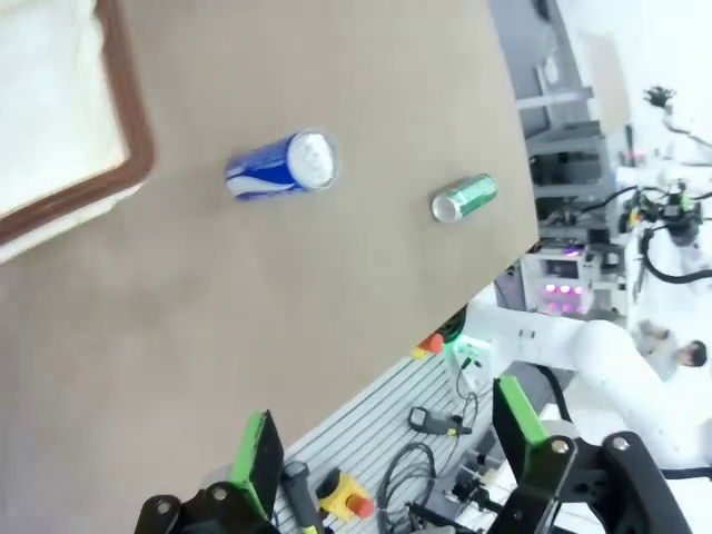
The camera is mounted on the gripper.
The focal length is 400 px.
Prompt: Report the depth value at pixel <395, 483>. (Unit: metres) Use a full sentence.
Response: Pixel <395, 483> has a depth from the camera of 0.825 meters.

Prompt: Report the depth value at the blue can at <279, 167>. (Unit: metres) Use a full sentence.
Response: The blue can at <279, 167> has a depth from the camera of 0.320 meters.

Prompt: Report the depth value at pixel <484, 487>. (Unit: metres) Use a full sentence.
Response: Pixel <484, 487> has a depth from the camera of 0.918 meters.

